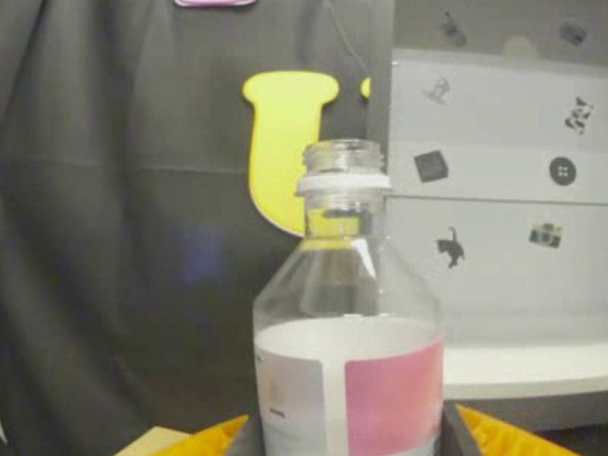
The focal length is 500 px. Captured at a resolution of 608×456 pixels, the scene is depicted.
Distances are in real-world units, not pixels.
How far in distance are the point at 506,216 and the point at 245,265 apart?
0.42 meters

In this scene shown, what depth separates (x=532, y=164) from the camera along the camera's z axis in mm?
558

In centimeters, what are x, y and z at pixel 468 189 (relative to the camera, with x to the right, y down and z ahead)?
(20.2, -5.2, 57.1)

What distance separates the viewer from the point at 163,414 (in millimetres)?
836

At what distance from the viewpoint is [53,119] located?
80.6 cm

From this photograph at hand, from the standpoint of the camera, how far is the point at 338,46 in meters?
0.77

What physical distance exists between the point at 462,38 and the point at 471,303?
39.5cm

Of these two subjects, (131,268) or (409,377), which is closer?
(409,377)

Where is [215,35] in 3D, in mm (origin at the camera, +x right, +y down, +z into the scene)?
(-166, -384, 796)

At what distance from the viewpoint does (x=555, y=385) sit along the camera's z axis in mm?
312

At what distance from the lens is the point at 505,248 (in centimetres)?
56.3

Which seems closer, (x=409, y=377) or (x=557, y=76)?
(x=409, y=377)

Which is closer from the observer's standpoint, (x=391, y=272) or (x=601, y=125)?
(x=391, y=272)

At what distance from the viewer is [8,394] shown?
0.85 meters

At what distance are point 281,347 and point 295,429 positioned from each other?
2.7cm

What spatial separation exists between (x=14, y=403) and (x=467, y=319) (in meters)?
0.93

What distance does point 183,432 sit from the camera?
2.747 feet

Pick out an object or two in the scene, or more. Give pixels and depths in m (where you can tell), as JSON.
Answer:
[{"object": "cabinet", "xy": [540, 122], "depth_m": 0.558}, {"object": "clear bottle", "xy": [348, 380]}]
